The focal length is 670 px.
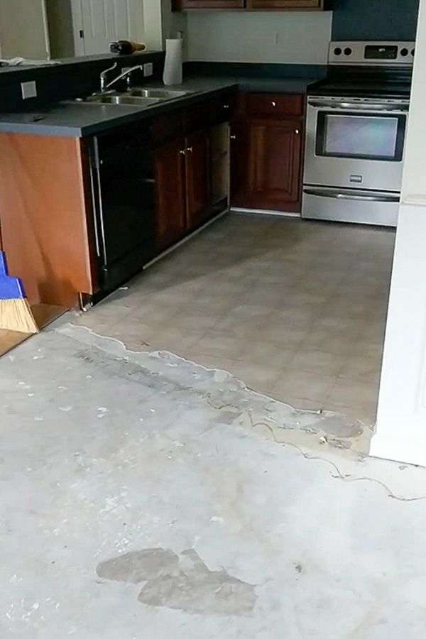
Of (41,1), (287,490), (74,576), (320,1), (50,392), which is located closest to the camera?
(74,576)

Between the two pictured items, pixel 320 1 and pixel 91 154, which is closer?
pixel 91 154

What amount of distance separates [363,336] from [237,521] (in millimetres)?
1365

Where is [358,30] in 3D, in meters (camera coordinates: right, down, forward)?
(1.04, -2.06, 4.78)

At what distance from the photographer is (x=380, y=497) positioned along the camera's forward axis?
6.65ft

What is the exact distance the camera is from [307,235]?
14.6 ft

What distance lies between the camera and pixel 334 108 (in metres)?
4.37

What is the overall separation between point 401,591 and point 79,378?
1501mm

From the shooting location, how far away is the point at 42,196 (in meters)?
3.14

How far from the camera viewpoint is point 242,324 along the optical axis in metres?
3.18

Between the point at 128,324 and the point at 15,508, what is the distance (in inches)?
51.3

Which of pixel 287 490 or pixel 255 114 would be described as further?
pixel 255 114

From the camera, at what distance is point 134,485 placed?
6.86ft

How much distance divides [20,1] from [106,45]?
0.87 m

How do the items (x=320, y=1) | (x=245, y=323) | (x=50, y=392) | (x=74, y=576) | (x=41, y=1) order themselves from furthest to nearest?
(x=41, y=1)
(x=320, y=1)
(x=245, y=323)
(x=50, y=392)
(x=74, y=576)

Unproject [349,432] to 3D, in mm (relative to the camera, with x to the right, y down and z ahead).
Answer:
(479, 394, 2355)

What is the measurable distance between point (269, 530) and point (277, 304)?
5.38 feet

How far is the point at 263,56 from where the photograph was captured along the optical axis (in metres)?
5.07

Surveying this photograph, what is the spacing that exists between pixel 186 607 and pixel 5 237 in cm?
219

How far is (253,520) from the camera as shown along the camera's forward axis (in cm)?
195

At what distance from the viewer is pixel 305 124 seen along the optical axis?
177 inches

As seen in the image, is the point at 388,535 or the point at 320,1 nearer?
the point at 388,535

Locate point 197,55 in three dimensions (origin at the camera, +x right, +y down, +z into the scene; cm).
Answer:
(-12, -206, 525)
